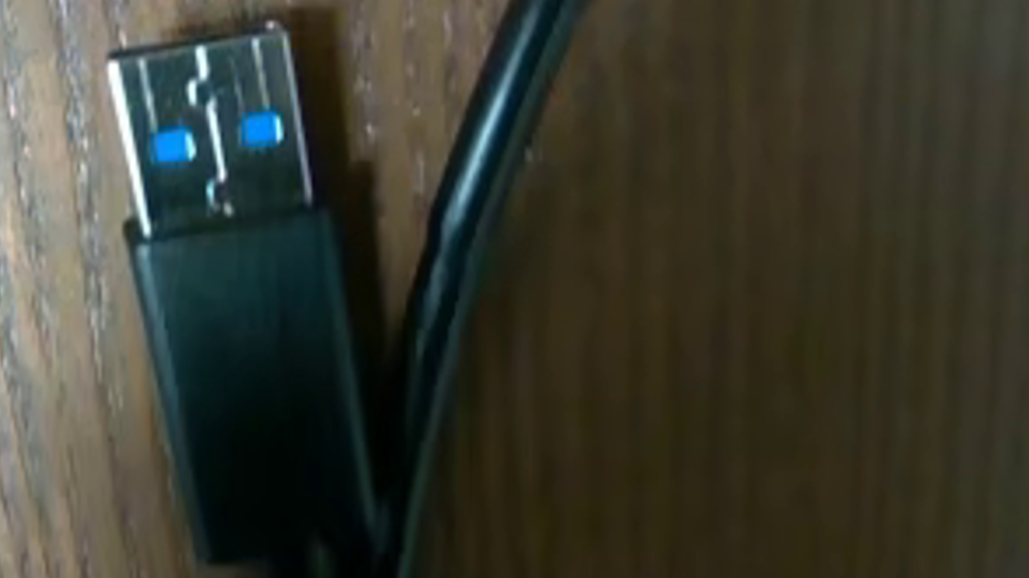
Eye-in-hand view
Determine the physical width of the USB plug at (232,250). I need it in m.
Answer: 0.015 m.
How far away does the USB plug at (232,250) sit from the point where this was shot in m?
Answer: 0.084 m.
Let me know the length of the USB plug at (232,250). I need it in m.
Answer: 0.042 m.
